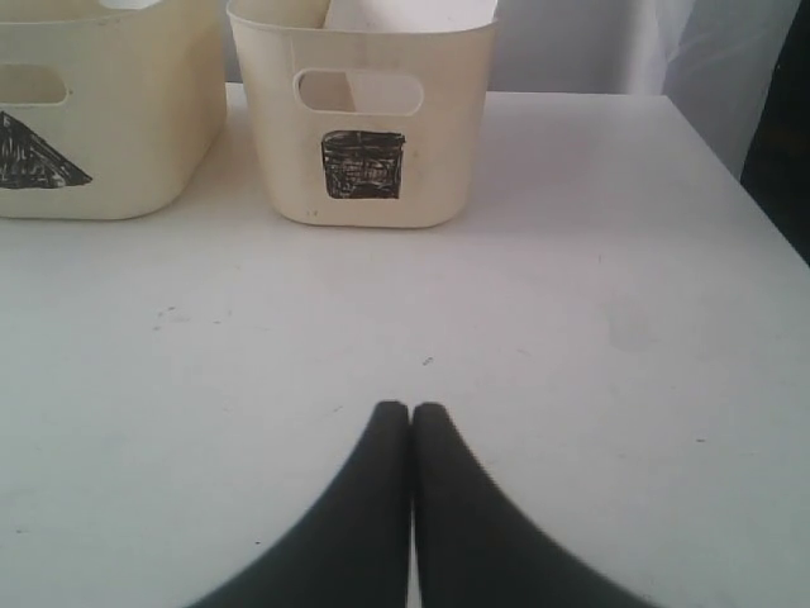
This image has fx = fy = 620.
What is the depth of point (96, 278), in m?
0.41
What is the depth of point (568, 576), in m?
0.07
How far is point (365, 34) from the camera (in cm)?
36.0
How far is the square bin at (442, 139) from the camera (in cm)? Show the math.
Physical size ≈ 15.2 cm
Opposite edges: (251, 114), (481, 114)
Size in pixels = 481 - 251 = 230 px
Distance = focal length · physical size / size in pixels = 620 · 15.2 / 230 = 41.0 cm
